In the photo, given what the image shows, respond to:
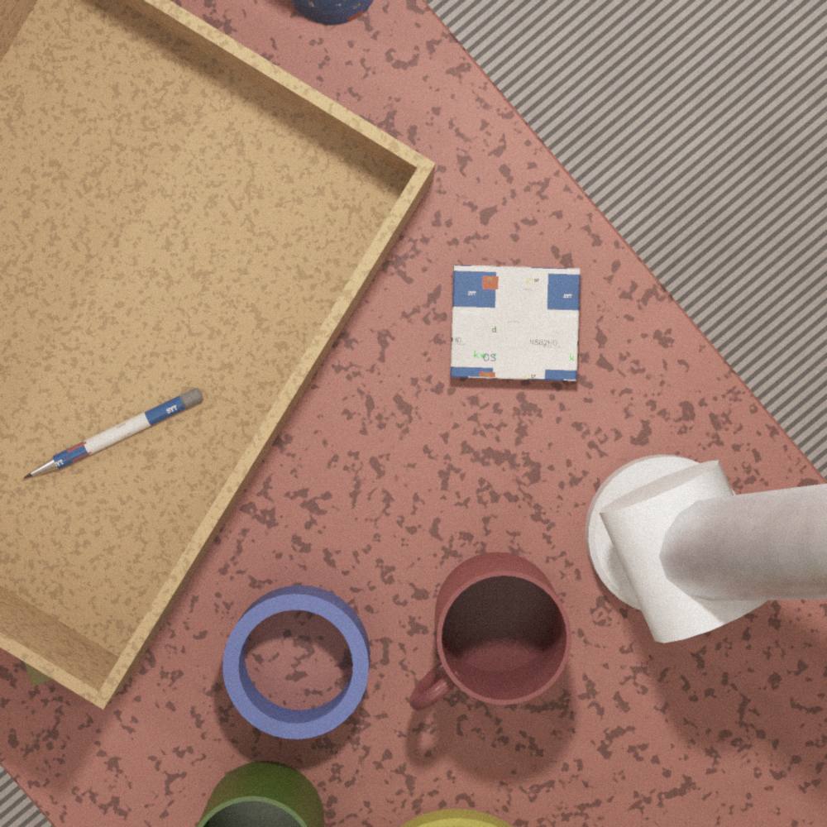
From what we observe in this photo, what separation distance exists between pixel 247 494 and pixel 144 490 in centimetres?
7.1

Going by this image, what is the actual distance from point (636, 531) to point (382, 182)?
0.312 m

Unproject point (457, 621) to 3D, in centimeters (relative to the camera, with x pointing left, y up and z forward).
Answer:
(-3.0, -14.3, 135.5)

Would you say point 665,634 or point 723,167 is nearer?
point 665,634

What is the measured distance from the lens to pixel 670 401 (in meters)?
1.353

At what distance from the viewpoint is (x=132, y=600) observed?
1.356 m

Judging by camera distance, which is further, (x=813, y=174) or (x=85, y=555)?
(x=813, y=174)

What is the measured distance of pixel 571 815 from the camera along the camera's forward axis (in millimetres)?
1364

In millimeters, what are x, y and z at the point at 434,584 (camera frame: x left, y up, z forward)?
(-14, -117, 1358)

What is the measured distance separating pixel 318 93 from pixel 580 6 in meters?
0.830

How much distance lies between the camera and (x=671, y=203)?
200.4cm

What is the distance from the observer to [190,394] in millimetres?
1341

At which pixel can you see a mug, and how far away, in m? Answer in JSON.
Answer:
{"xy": [496, 633], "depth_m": 1.355}

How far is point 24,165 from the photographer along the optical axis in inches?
52.93

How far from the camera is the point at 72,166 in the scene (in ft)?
4.411

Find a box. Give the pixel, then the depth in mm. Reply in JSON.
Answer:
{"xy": [514, 322], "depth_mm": 1326}

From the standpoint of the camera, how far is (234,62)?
50.25 inches

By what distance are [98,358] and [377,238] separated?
0.780 feet

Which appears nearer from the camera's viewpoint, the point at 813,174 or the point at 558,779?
the point at 558,779
